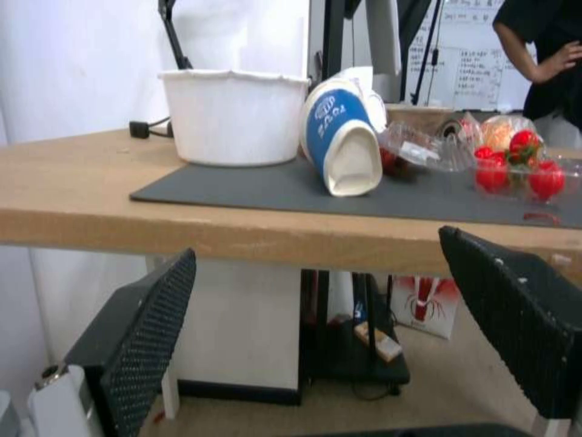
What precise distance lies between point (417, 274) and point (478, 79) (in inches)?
108.24

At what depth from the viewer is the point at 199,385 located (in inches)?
40.84

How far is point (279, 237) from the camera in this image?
0.216 meters

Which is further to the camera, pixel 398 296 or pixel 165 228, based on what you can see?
pixel 398 296

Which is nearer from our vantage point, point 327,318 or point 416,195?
point 416,195

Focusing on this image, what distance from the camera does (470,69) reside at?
2375 millimetres

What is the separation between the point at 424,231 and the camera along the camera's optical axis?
220 mm

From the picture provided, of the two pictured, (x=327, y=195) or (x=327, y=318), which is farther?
(x=327, y=318)

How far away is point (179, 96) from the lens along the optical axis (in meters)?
0.362

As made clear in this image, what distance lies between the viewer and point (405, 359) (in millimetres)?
1256

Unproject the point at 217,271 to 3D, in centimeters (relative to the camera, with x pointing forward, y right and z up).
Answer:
(94.0, -23.5, -11.2)

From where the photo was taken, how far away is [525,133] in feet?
1.099

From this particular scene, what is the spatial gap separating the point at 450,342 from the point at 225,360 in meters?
1.014

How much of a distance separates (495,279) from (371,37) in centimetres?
160.7

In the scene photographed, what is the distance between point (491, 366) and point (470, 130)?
43.18 inches

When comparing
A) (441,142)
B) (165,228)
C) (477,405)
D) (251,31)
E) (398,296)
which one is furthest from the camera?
(398,296)

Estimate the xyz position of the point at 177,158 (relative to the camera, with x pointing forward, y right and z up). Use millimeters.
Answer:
(433, -169, 73)

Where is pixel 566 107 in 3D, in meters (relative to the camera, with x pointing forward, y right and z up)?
(1.141, 1.055, 0.340)

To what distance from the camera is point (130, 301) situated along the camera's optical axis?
3.18 inches

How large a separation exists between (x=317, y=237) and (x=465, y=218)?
126mm

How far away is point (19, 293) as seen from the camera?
0.903 m

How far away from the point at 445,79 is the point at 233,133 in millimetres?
2549

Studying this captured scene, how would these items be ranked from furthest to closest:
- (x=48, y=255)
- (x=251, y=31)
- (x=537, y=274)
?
(x=48, y=255) → (x=251, y=31) → (x=537, y=274)
